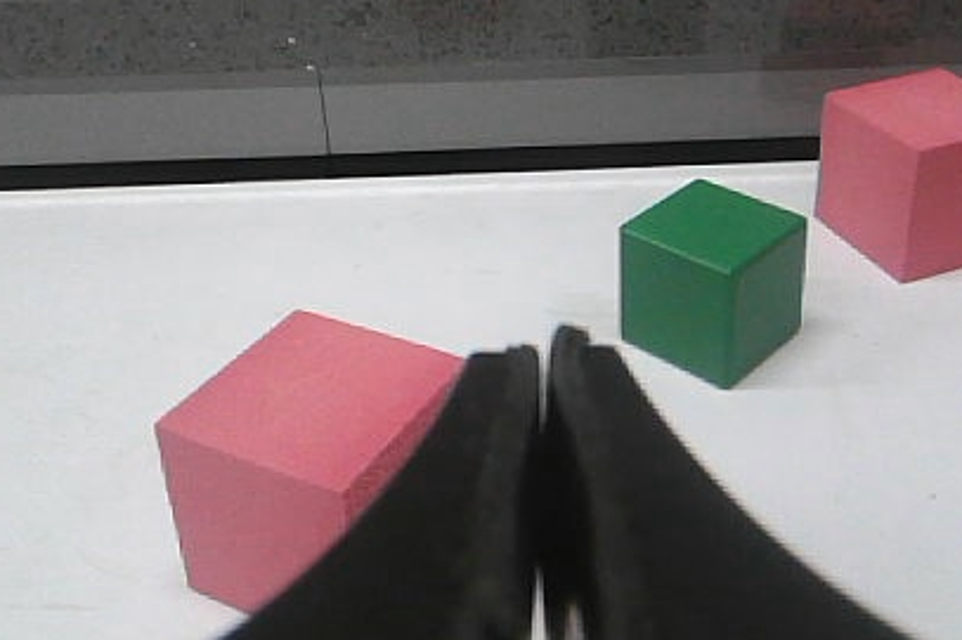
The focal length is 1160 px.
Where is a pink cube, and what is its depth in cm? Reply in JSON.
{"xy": [315, 447], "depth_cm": 29.8}
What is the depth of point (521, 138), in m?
0.565
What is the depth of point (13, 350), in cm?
44.4
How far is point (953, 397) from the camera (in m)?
0.402
